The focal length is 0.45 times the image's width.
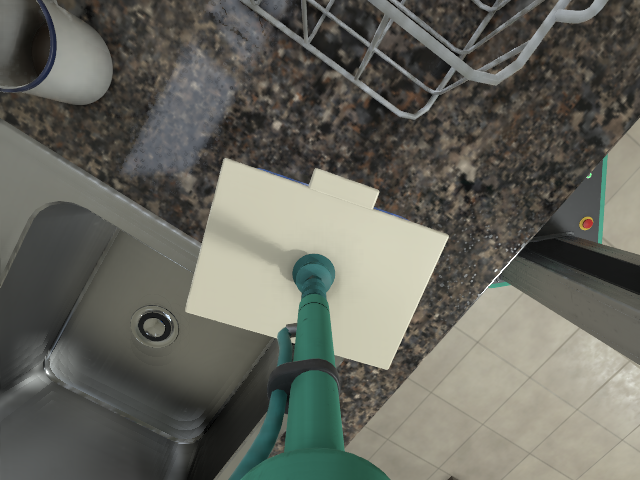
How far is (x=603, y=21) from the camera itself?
0.309 m

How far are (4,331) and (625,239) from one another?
6.611 ft

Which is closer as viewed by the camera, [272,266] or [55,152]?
[272,266]

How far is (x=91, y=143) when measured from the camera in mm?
329

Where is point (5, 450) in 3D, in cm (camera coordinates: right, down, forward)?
(-50.4, 33.8, 48.2)

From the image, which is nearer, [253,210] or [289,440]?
[289,440]

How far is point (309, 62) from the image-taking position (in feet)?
1.027

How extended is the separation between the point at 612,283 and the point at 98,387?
45.24 inches

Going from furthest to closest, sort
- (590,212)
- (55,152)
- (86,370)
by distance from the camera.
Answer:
(590,212)
(86,370)
(55,152)

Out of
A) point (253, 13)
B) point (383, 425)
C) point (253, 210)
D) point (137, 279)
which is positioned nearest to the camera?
point (253, 210)

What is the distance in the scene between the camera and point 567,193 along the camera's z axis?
0.353 metres

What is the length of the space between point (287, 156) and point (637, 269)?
3.056 feet

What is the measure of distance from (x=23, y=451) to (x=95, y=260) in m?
0.326

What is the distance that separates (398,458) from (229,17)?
1.982m

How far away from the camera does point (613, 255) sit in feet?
2.741

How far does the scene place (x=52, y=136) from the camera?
32.6cm

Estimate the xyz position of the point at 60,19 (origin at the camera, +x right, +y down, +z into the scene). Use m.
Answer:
(-0.214, -0.181, 0.247)

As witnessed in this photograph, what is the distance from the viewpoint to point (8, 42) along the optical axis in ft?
0.920

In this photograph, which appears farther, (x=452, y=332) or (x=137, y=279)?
(x=452, y=332)

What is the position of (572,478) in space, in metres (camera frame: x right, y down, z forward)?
(1.405, 1.328, 1.671)

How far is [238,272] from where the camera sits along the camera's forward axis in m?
0.228

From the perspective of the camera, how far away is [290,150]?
1.098 feet

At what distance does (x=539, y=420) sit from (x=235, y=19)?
2113 millimetres
